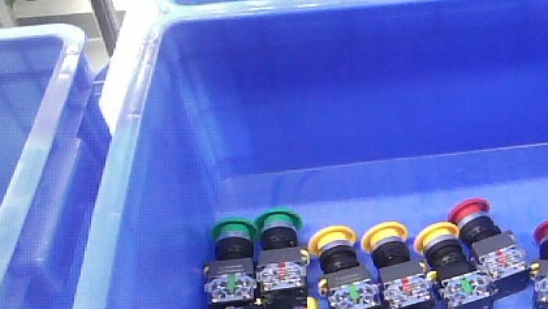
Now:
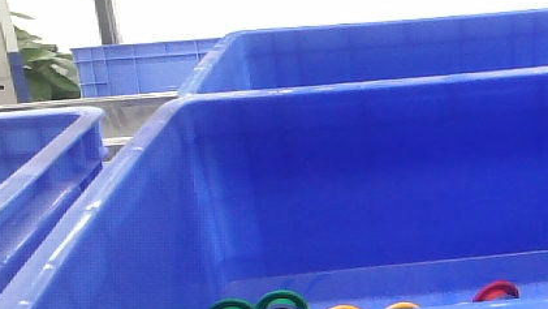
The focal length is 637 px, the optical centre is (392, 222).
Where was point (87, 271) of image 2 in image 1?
[125, 278]
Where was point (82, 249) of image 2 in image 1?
[118, 262]
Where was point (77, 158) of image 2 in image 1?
[73, 105]
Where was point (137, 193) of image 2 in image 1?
[145, 166]
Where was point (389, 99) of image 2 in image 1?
[374, 17]
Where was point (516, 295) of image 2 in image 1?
[487, 210]
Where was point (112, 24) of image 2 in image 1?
out of view
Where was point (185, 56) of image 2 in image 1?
out of view
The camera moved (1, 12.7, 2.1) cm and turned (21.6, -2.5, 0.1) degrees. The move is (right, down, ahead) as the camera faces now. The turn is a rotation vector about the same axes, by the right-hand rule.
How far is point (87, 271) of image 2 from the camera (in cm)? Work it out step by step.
In image 1: (125, 278)
Lens distortion: small
Without the rotation = (125, 278) rotated by (-21.6, 2.5, -0.1) degrees = (130, 538)
Parallax in y = 538 - 271 = 267 px
Pixels from centre = 538 - 222 = 316 px
Depth = (focal length × move down - pixels from centre × move ahead) / parallax = (637 × 12.7 - 316 × 2.1) / 267 = (8089.9 - 663.6) / 267 = 7426.3 / 267 = 27.8 cm
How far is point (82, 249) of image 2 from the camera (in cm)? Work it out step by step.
In image 1: (118, 262)
Lens distortion: small
Without the rotation = (118, 262) rotated by (-21.6, 2.5, -0.1) degrees = (125, 519)
Parallax in y = 519 - 249 = 270 px
Pixels from centre = 519 - 222 = 297 px
Depth = (focal length × move down - pixels from centre × move ahead) / parallax = (637 × 12.7 - 297 × 2.1) / 270 = (8089.9 - 623.7) / 270 = 7466.2 / 270 = 27.7 cm
